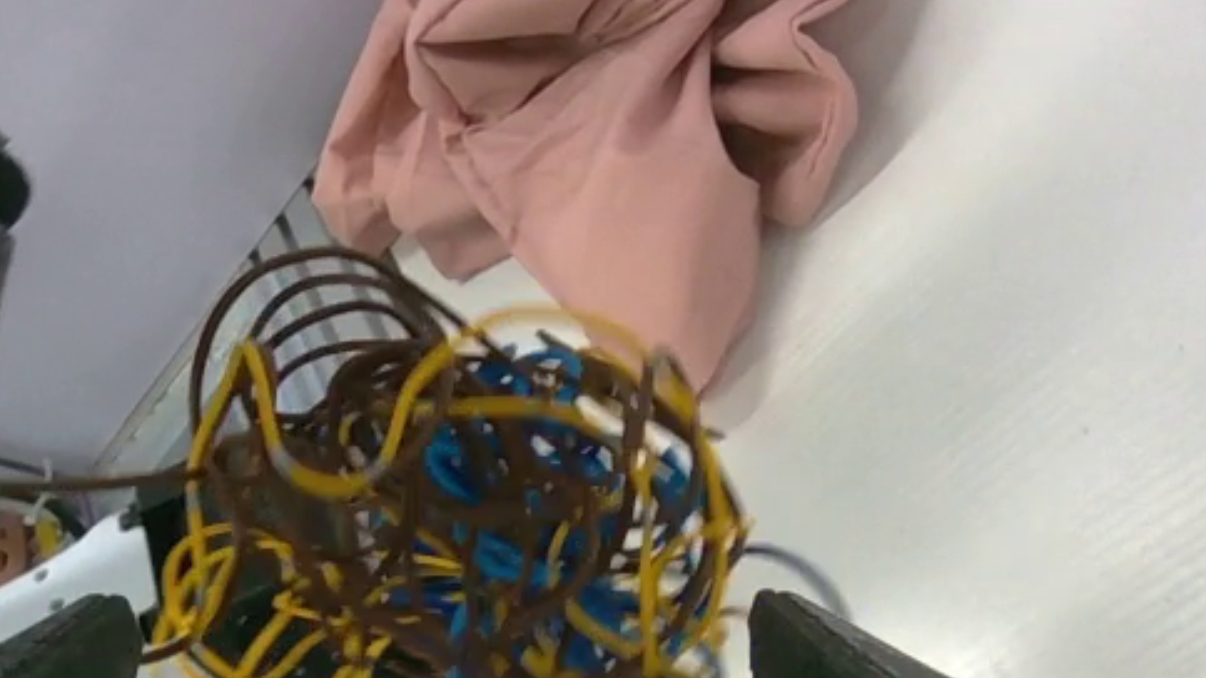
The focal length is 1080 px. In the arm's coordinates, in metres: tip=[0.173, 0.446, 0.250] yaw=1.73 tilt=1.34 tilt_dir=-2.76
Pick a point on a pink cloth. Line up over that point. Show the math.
Pink cloth: at (594, 105)
Where the gripper would land: (434, 610)
Offset right in the picture ≈ -0.090 m (as if seen from straight overhead; perspective puts the point's pixel right of the landing spot)
Offset up in the picture ≈ 0.251 m
Picture right, in the arm's axes = (cos(yaw), sin(yaw)) = (cos(1.73), sin(1.73)) = (-0.159, 0.987)
Picture up, in the arm's axes = (-sin(yaw), cos(yaw)) = (-0.987, -0.159)
Move = offset right × picture right + offset up × picture up = -0.090 × (-0.159, 0.987) + 0.251 × (-0.987, -0.159) = (-0.233, -0.129) m
New position = tip + move = (0.173, 0.446) + (-0.233, -0.129) = (-0.060, 0.317) m
Length of the move = √((-0.233)² + (-0.129)²) = 0.266 m
Lined up before the move (within 0.02 m)? 0.266 ≥ 0.02, so no
